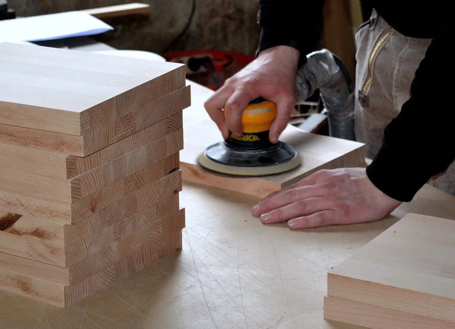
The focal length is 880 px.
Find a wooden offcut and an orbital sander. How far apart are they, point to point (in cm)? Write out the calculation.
Wooden offcut: at (261, 187), depth ≈ 121.7 cm
Orbital sander: at (251, 148), depth ≈ 127.2 cm
Offset in the image plane ≈ 5.6 cm
Depth offset = 127.2 − 121.7 = 5.5 cm
Total distance = √(offset in the image plane² + depth offset²) = √(5.6² + 5.5²) = 7.8 cm
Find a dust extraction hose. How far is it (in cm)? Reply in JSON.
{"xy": [329, 90], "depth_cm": 151.9}
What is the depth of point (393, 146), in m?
1.144
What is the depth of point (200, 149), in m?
1.317
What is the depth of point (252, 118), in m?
1.256
